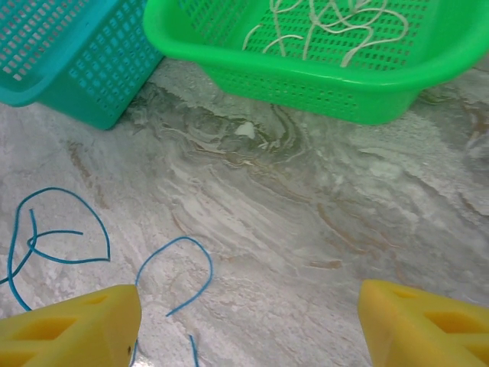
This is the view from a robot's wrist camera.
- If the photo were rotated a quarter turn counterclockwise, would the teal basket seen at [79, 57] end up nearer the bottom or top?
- Bottom
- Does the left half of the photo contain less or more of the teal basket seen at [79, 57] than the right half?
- More
